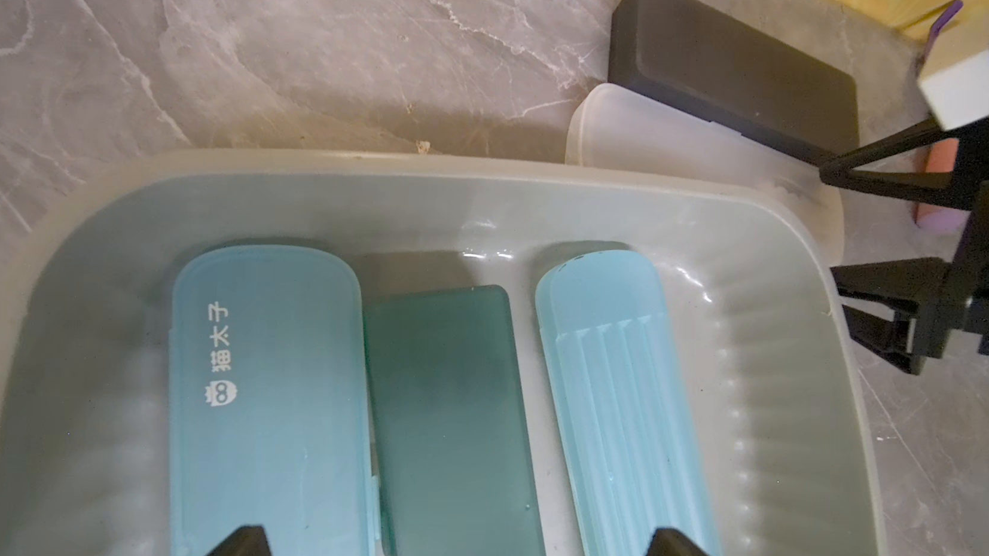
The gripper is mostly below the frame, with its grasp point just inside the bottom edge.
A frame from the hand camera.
sideways + vertical offset from gripper axis to the storage box at (78, 224)

left by 0.111 m, up by 0.059 m

Operator question: is the frosted white pencil case at (637, 131) on the right of the gripper? (Y/N)

Y

What is the forward (approach-axis) distance from the jaw tips to the storage box at (78, 224)?

0.057 m

tcp to the frosted white pencil case at (637, 131) along the approach axis, how far

0.235 m

Using the camera on my hand, how far up or down is the frosted white pencil case at (637, 131) from where I point?

up by 0.074 m

